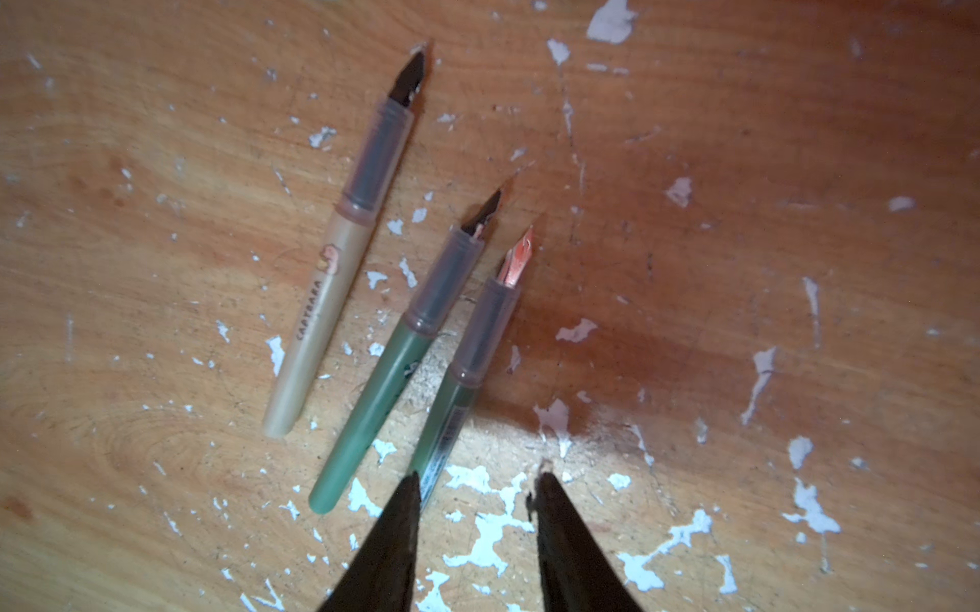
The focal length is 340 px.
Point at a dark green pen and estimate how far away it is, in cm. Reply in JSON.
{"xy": [463, 365], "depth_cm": 10.2}
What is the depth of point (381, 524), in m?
0.074
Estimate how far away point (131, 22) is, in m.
0.104
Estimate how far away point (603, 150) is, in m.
0.091
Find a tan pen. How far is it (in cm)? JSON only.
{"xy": [340, 266], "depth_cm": 10.4}
